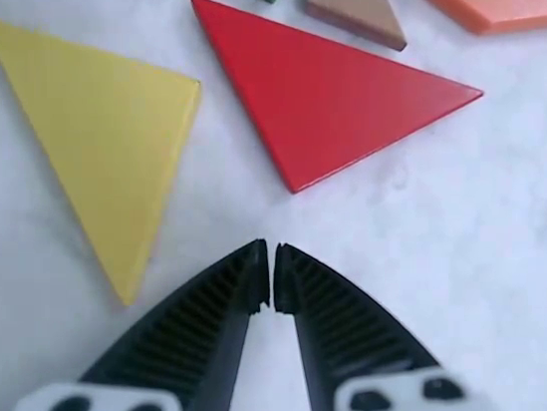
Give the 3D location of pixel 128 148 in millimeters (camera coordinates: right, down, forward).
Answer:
(-41, -16, 130)

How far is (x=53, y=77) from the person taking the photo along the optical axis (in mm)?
133

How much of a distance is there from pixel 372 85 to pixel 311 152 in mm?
28

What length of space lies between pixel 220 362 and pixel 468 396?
0.05 metres

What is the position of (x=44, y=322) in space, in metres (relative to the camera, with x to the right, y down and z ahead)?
(-0.065, 0.033, 0.134)

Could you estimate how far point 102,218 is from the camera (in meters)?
0.13

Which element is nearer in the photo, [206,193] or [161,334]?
[161,334]

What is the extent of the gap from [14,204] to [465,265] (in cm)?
13.6

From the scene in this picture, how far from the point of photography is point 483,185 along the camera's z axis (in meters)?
0.14

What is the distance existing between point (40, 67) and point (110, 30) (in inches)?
0.91

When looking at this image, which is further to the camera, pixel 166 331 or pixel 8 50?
pixel 8 50

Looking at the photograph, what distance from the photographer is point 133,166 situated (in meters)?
0.13

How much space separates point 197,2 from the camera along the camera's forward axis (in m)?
0.14

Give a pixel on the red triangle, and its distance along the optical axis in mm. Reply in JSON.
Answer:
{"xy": [329, 104], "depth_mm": 132}

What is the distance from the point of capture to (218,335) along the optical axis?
95 millimetres

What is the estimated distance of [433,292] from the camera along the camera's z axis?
0.14 metres

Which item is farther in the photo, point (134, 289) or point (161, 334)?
point (134, 289)

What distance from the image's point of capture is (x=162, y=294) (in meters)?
0.14
